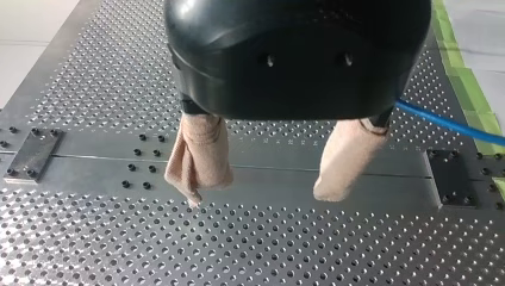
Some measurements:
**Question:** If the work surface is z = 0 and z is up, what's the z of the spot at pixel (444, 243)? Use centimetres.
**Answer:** About 0.0 cm.

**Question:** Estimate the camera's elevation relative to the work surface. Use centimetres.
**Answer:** About 43.9 cm.

